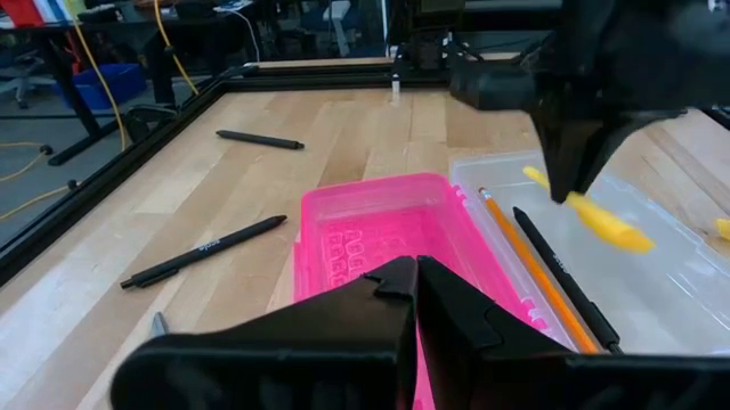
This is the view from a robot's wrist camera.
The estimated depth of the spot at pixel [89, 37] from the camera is 194 cm.
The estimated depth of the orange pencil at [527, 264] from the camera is 29 cm.
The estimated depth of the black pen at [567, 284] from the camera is 26 cm.
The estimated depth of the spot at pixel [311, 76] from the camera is 64 cm.
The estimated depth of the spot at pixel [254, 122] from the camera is 55 cm.
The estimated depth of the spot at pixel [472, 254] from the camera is 28 cm.
